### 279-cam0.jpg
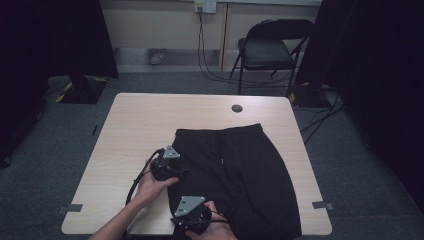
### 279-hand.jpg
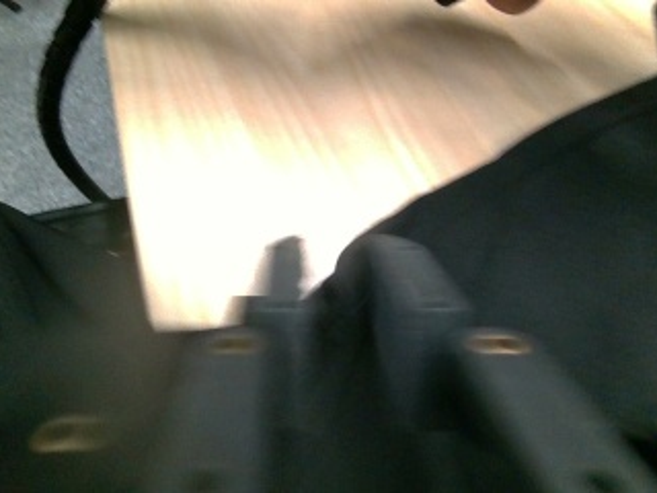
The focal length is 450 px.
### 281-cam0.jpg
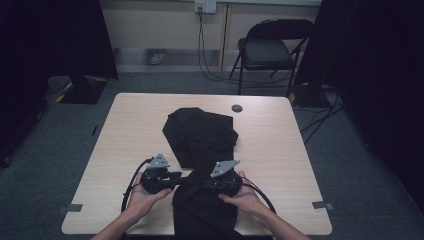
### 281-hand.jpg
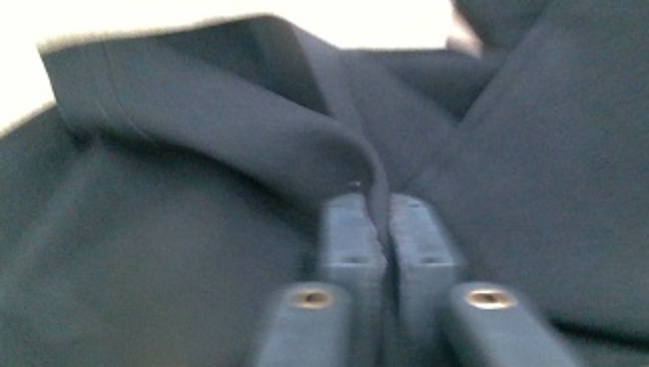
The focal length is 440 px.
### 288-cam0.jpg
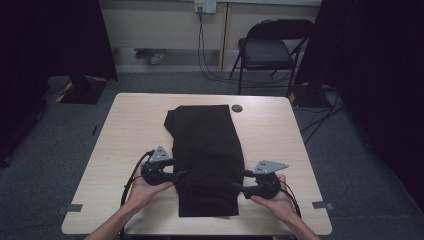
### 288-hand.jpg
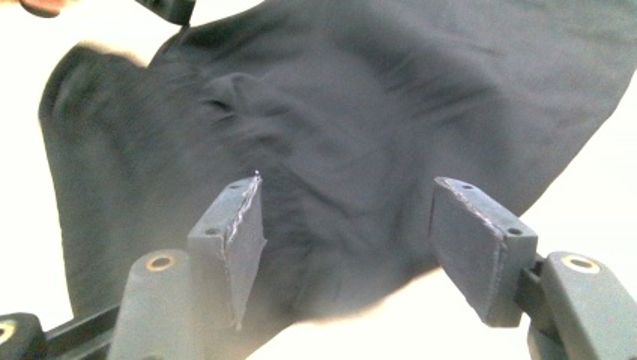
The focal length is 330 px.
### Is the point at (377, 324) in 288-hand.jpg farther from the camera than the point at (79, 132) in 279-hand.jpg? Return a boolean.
False

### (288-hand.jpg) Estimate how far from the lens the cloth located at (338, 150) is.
19.4 cm

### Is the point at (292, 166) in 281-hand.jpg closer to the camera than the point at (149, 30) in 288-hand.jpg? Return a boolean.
True

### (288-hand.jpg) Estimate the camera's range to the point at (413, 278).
14.2 cm

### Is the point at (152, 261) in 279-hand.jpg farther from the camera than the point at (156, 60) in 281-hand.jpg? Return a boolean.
False

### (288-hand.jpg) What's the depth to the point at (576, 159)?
17.9 cm

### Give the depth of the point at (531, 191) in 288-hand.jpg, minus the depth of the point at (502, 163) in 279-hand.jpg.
3.6 cm

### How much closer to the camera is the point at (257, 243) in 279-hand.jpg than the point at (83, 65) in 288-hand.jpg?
16.5 cm

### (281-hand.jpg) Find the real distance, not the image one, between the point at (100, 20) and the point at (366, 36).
11.6 cm

